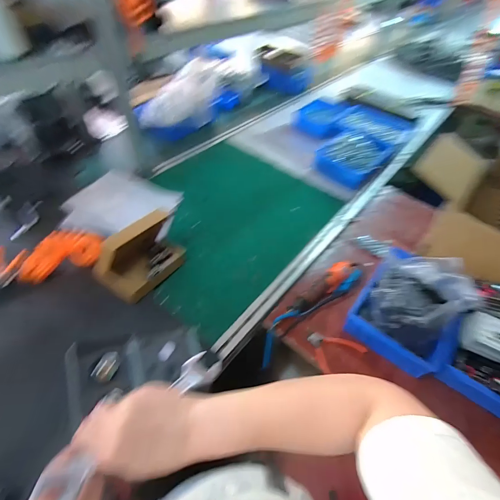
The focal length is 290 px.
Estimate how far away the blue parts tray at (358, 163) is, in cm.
112.9
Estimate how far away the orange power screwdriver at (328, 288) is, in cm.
77.8
